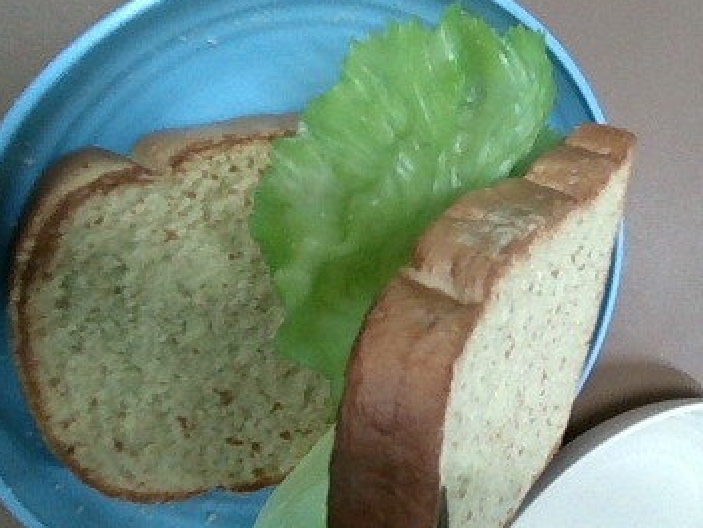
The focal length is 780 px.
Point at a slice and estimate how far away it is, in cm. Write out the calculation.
Position in the image: (164, 397)
Opposite edges: (139, 145), (189, 494)
Size in pixels = √((189 − 139)² + (494 − 145)²) = 353 px
Real size ≈ 9.8 cm
Distance from the camera = focal length × real size / size in pixels = 780 × 9.8 / 353 = 21.7 cm
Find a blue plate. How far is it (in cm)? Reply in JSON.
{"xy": [244, 37], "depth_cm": 20.2}
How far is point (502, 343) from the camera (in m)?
0.137
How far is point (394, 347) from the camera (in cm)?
11.9
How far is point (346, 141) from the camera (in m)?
0.160
